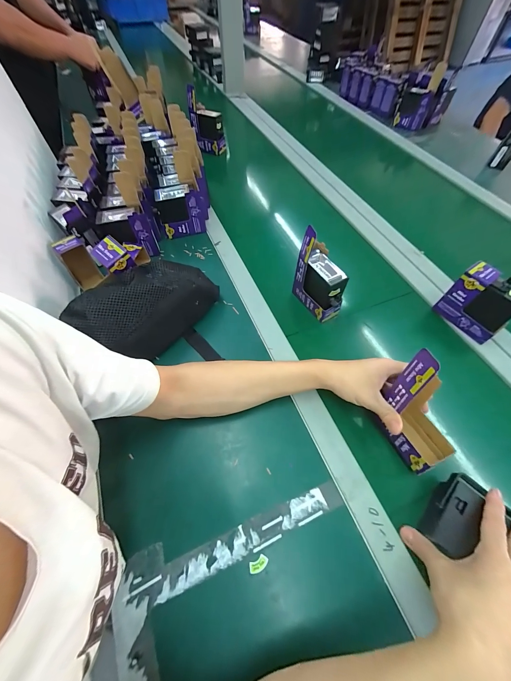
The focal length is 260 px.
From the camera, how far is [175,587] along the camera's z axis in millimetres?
305

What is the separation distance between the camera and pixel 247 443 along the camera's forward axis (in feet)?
1.250

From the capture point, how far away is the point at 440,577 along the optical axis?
10.39 inches

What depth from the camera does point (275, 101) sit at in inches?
60.09

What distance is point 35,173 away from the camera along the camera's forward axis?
583 millimetres

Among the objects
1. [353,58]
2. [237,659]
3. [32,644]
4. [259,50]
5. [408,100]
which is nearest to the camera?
[32,644]

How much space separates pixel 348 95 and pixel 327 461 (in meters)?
1.463

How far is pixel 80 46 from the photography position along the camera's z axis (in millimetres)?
951

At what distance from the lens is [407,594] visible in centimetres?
29.4

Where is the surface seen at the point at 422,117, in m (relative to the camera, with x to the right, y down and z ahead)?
(0.604, -0.808, 0.949)

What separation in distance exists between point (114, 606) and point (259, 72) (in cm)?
247.3

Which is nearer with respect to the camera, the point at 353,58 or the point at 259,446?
the point at 259,446

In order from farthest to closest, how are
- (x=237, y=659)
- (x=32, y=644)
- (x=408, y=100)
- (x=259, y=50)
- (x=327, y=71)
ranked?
(x=259, y=50) > (x=327, y=71) > (x=408, y=100) > (x=237, y=659) > (x=32, y=644)

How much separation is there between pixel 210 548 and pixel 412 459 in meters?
0.281

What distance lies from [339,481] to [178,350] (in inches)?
12.77

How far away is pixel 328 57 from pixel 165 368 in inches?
69.15

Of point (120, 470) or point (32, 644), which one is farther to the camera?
point (120, 470)

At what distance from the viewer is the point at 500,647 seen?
0.212 meters

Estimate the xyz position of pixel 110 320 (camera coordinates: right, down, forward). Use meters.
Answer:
(-0.213, -0.030, 0.385)

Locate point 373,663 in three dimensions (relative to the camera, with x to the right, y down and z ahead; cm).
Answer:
(10.3, 28.1, 22.8)

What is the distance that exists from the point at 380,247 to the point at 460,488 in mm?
516

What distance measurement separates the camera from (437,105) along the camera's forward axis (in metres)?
0.927

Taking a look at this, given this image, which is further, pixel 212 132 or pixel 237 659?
pixel 212 132
